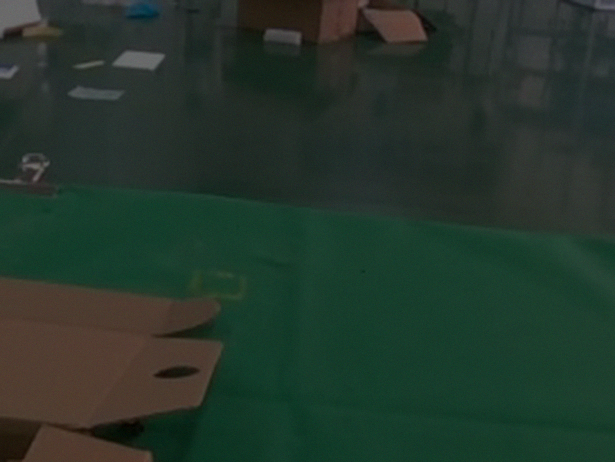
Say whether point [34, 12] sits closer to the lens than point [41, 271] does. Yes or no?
no
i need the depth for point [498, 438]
0.51 metres
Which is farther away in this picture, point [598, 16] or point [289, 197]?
point [598, 16]
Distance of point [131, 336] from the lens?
0.54 metres
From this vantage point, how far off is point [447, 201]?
2.79 metres
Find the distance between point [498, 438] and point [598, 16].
4.90 metres
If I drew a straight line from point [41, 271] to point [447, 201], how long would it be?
2.26 metres
